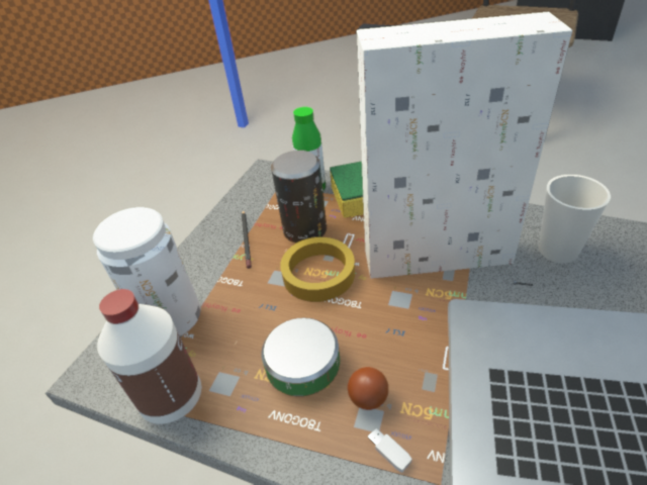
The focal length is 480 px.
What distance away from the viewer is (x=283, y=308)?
61.0cm

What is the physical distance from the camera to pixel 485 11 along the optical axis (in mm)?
2183

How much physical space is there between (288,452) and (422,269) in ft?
0.931

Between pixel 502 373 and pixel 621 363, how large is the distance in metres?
0.126

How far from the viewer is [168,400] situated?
0.485m

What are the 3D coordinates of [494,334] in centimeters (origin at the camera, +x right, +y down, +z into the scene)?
(19.5, 10.5, 53.6)

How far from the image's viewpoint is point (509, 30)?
0.439m

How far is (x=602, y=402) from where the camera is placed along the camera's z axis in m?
0.464

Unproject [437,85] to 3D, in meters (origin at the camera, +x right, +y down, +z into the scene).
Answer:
(0.110, -0.152, 0.458)

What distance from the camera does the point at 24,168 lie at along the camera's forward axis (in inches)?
93.62

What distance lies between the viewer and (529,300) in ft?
1.919

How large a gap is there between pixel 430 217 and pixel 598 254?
25.6 cm

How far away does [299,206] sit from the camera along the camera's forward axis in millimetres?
646

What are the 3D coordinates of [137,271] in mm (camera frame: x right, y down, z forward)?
(-192, 30, 504)

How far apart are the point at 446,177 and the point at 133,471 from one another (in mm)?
1122

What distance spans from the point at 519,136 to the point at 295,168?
27.5 cm

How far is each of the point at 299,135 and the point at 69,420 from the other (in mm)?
1114

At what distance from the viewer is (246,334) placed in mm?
584
